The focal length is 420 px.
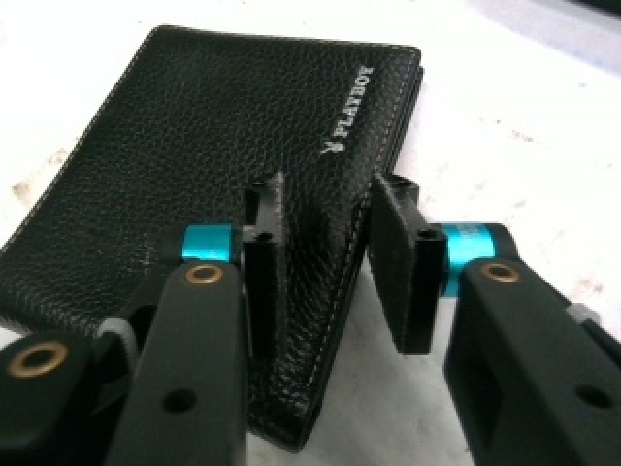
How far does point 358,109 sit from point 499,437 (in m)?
0.087

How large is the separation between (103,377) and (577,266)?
0.346 ft

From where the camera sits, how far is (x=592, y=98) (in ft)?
0.412

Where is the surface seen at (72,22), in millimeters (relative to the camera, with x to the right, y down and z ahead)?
(-111, -99, 191)

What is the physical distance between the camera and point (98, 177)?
11.9 centimetres

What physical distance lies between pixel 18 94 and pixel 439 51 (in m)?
0.171

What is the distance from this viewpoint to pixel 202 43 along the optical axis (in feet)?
0.472

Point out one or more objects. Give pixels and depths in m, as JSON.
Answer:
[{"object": "flat black leather wallet", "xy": [204, 183], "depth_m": 0.114}]

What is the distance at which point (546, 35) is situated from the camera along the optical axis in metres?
0.138

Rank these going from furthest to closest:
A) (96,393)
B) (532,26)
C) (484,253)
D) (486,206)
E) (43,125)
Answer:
(43,125), (532,26), (486,206), (484,253), (96,393)

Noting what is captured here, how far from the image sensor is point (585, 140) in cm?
12.0

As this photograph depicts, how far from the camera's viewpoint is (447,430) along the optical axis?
0.093 metres

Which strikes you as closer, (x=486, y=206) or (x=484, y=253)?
(x=484, y=253)

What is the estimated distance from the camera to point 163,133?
126 millimetres

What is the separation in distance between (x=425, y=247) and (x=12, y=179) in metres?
0.152

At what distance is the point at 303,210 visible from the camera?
4.11 inches

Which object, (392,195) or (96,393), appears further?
(392,195)

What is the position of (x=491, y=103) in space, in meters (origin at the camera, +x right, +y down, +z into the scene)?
(0.055, -0.039, 0.129)
